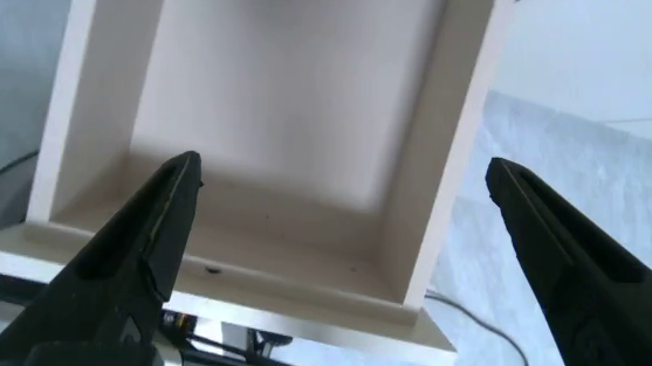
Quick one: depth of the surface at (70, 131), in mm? 299 mm
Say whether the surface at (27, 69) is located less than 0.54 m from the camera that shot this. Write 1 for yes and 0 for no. 0
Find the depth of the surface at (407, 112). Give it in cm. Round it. 45 cm
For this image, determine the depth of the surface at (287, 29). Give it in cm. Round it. 42 cm
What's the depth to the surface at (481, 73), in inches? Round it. 13 in
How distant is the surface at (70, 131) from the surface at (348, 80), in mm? 281 mm
